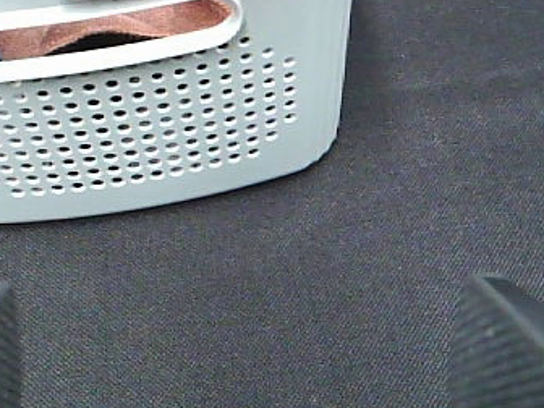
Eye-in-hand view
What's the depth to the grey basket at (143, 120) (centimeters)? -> About 37.4 cm.
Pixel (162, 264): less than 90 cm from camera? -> Yes.
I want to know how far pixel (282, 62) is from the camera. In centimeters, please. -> About 36.9 cm.
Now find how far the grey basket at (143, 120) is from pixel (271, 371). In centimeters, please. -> About 13.3 cm.
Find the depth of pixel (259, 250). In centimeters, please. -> About 42.5 cm.
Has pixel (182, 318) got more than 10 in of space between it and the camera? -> Yes.
